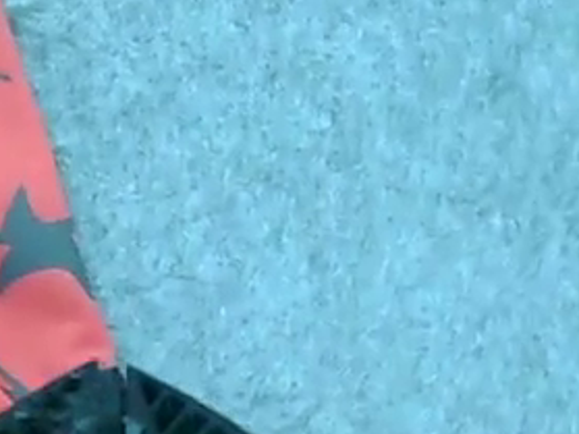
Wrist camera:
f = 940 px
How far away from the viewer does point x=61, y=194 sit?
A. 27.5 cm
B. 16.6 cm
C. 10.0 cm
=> A. 27.5 cm
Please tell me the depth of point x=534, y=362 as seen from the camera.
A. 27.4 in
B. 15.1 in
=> B. 15.1 in
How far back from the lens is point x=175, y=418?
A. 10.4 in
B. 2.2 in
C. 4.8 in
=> C. 4.8 in
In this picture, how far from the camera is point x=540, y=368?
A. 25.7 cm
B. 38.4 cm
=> B. 38.4 cm
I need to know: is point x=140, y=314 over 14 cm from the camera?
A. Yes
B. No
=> A. Yes
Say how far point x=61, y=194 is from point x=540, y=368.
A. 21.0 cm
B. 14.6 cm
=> A. 21.0 cm
